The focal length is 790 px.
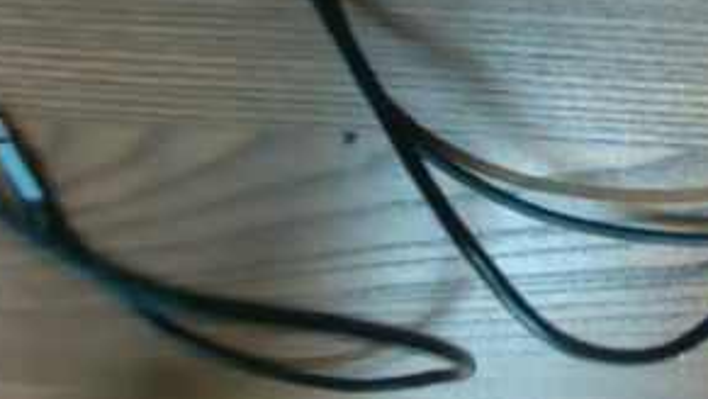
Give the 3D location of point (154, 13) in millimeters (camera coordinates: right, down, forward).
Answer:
(-53, -50, 216)

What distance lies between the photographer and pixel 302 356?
0.286 meters

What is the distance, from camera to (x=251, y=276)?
26.6 cm

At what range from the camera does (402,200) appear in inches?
9.44

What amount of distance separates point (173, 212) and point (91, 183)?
2.7 centimetres

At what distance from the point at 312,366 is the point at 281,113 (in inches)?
4.11

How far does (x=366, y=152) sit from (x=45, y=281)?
0.129m

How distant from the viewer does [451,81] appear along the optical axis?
0.215 meters

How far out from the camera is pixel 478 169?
0.754 ft

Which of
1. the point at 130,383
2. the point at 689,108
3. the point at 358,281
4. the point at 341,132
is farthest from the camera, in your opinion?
the point at 130,383

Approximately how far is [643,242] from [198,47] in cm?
13.9

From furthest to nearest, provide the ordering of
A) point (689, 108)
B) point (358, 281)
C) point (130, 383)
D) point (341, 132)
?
point (130, 383)
point (358, 281)
point (341, 132)
point (689, 108)

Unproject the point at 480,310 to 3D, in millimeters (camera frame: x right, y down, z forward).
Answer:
(42, 37, 261)

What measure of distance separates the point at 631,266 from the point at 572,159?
4.5cm

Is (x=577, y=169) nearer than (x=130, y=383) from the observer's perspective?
Yes

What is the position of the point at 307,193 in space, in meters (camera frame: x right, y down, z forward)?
(-0.014, -0.002, 0.243)

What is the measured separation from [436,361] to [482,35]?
0.124 metres

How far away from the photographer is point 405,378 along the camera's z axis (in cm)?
28.5

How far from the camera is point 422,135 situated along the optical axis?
0.226 meters

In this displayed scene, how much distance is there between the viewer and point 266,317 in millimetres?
277

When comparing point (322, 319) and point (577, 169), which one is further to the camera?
point (322, 319)

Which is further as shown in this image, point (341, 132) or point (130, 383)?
point (130, 383)

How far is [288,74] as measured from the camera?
220mm
